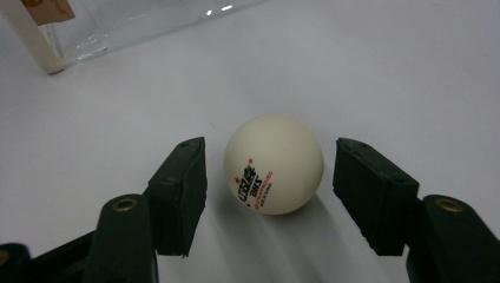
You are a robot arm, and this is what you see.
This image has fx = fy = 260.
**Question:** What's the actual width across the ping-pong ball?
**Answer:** 3.6 cm wide.

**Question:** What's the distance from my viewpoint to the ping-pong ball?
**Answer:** It's roughly 8.7 cm from the lens.

